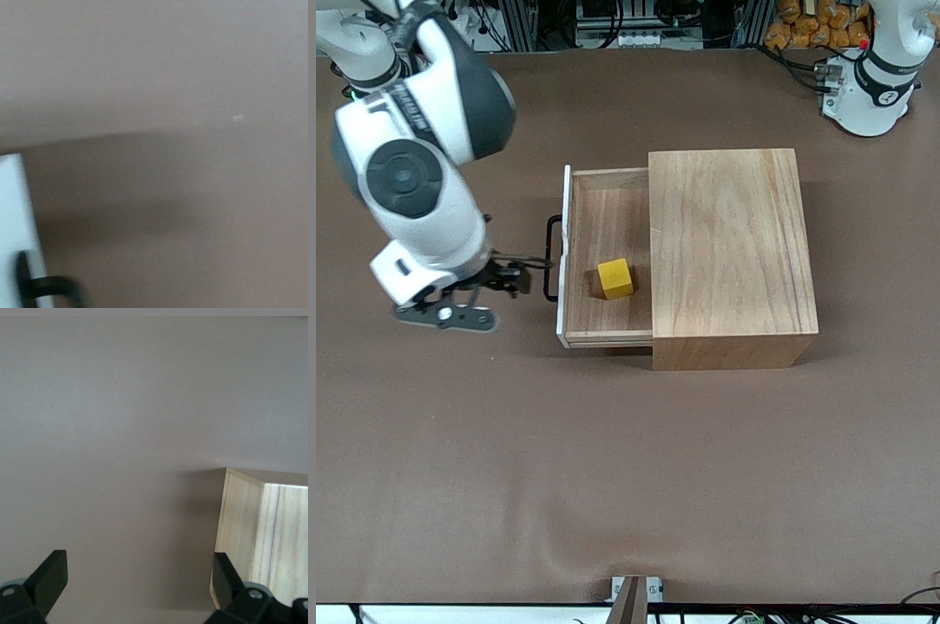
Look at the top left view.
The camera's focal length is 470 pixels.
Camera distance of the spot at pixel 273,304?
45.4 centimeters
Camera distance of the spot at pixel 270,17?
39.5 centimeters
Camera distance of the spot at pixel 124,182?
43.6 centimeters
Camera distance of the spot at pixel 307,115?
41.1 centimeters
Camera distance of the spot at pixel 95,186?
43.9 centimeters
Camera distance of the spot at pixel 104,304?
46.5 centimeters
